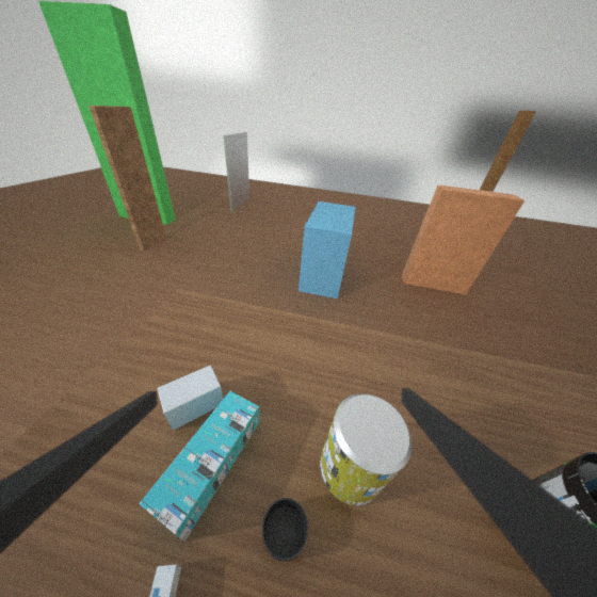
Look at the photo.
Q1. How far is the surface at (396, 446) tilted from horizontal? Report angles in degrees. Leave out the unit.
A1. 0

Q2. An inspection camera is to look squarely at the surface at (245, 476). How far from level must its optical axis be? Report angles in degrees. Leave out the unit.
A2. 90

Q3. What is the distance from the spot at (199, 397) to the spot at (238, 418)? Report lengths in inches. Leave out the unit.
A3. 2.3

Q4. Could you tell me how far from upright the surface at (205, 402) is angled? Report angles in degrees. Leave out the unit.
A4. 0

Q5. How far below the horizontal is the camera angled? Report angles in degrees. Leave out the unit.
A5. 38

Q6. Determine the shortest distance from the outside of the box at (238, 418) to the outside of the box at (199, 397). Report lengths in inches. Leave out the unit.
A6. 0.5

